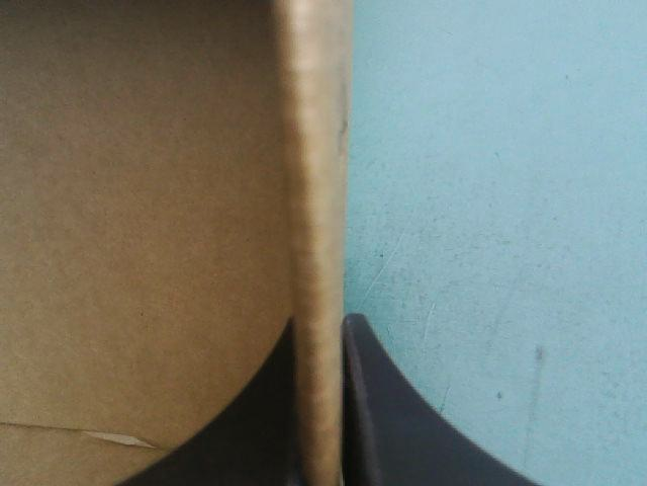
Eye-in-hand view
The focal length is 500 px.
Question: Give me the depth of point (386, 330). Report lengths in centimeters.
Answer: 33.9 centimeters

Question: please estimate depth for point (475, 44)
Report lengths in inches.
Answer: 16.2 inches

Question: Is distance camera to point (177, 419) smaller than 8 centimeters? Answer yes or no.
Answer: no

